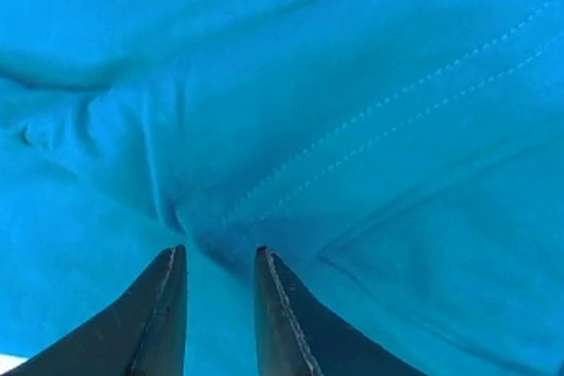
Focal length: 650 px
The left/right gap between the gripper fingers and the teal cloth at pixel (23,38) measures 2.0 inches to the left.
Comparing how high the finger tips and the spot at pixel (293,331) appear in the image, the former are higher.
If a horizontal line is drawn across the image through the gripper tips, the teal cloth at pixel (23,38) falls above it.
